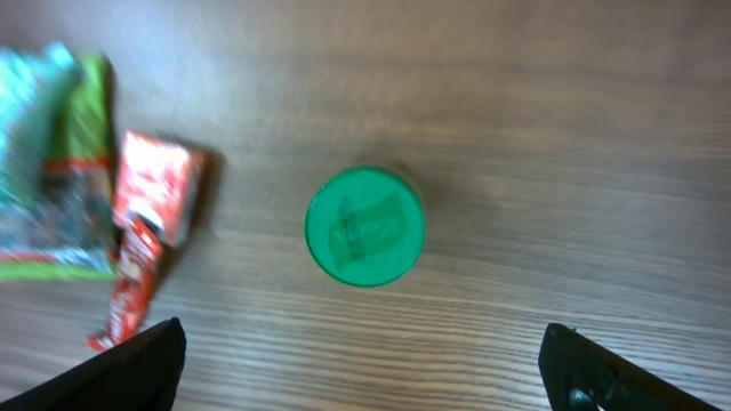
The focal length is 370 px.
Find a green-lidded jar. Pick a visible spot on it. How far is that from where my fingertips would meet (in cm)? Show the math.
Where the fingertips would meet: pixel (361, 340), depth ≈ 9.5 cm
Green-lidded jar: pixel (367, 212), depth ≈ 19.2 cm
Forward = object depth − fingertip depth = 19.2 − 9.5 = 9.7 cm
Right of the fingertips ≈ 0.3 cm
Down from the fingertips ≈ -3.0 cm
Distance = √(forward² + right² + down²) = √(9.7² + 0.3² + (-3.0)²) = 10.2 cm
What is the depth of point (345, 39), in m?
0.264
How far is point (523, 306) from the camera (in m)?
0.277
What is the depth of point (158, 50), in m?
0.284
